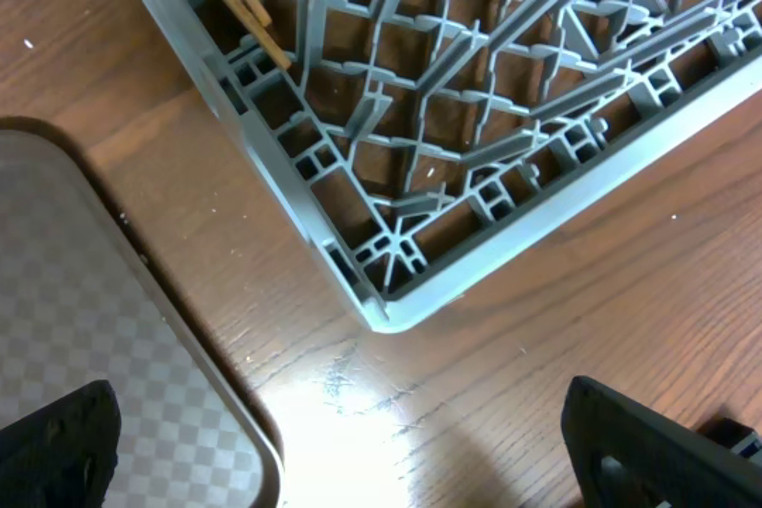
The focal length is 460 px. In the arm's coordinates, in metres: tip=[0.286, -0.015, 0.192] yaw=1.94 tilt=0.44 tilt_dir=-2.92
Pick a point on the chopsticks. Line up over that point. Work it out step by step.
Chopsticks: pixel (253, 30)
Spot straight below the gripper: (310, 306)
Error right in the image ≈ -0.034 m
Error up in the image ≈ 0.164 m
Image right, in the arm's axes = (cos(yaw), sin(yaw)) = (cos(1.94), sin(1.94)) = (-0.361, 0.933)
Image up, in the arm's axes = (-sin(yaw), cos(yaw)) = (-0.933, -0.361)
Move = error right * image right + error up * image up = -0.034 * (-0.361, 0.933) + 0.164 * (-0.933, -0.361) = (-0.141, -0.091) m
New position = tip + move = (0.286, -0.015) + (-0.141, -0.091) = (0.145, -0.106) m
Length of the move = sqrt((-0.141)^2 + (-0.091)^2) = 0.168 m
Lined up already (within 0.02 m)? 0.168 >= 0.02, so no
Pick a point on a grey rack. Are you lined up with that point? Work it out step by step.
Grey rack: pixel (448, 254)
Spot straight below the gripper: (310, 306)
Error right in the image ≈ 0.087 m
Error up in the image ≈ 0.034 m
Image right, in the arm's axes = (cos(yaw), sin(yaw)) = (cos(1.94), sin(1.94)) = (-0.361, 0.933)
Image up, in the arm's axes = (-sin(yaw), cos(yaw)) = (-0.933, -0.361)
Move = error right * image right + error up * image up = 0.087 * (-0.361, 0.933) + 0.034 * (-0.933, -0.361) = (-0.063, 0.069) m
New position = tip + move = (0.286, -0.015) + (-0.063, 0.069) = (0.223, 0.054) m
Length of the move = sqrt((-0.063)^2 + 0.069^2) = 0.093 m
Lined up (within 0.02 m)? 0.093 >= 0.02, so no
